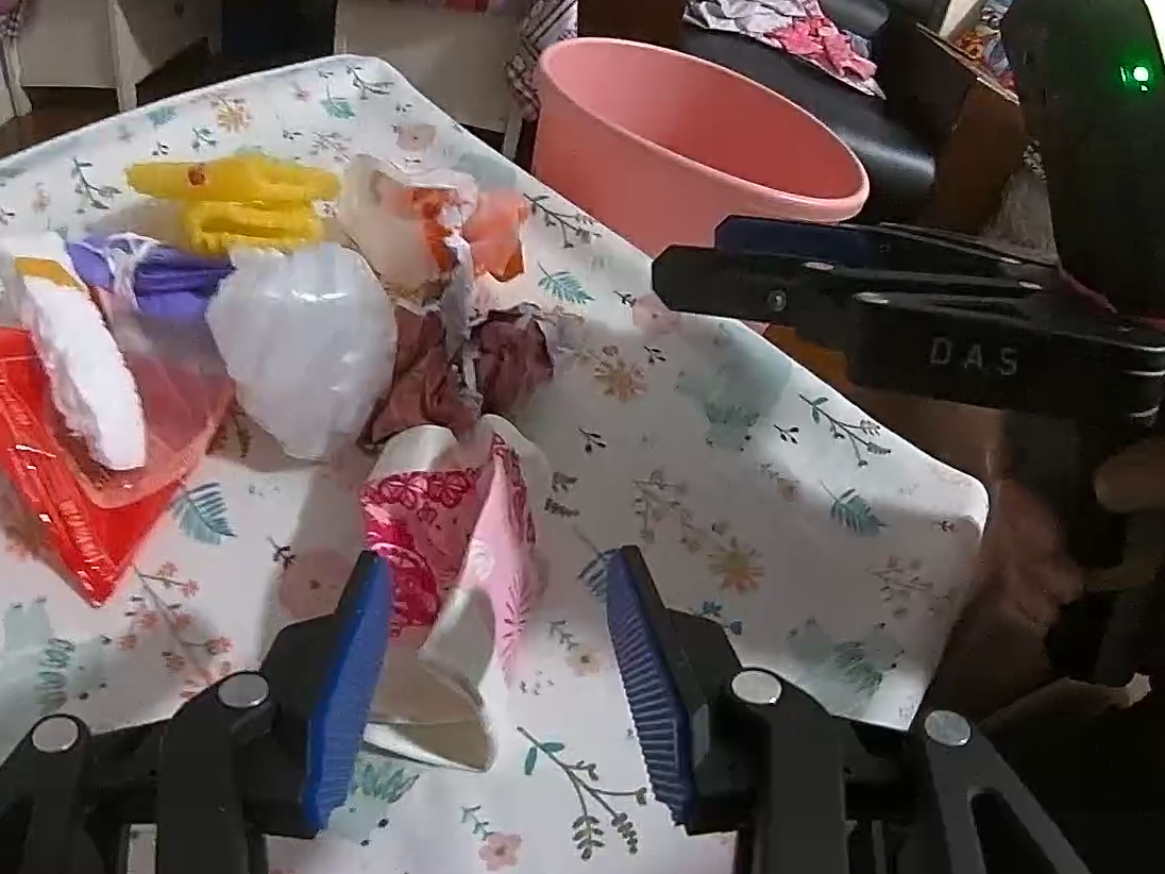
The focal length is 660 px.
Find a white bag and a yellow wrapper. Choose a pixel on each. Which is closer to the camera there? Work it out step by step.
White bag: at (306, 345), depth ~ 17.5 cm
Yellow wrapper: at (240, 188), depth ~ 21.6 cm
Compare the depths: 17.5 < 21.6
Closer: white bag
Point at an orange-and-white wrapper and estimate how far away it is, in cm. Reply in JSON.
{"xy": [444, 218], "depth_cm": 25.3}
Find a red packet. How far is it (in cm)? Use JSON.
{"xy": [73, 448], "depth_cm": 16.5}
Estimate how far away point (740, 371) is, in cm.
25.8
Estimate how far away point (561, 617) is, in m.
0.18
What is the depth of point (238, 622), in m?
0.17
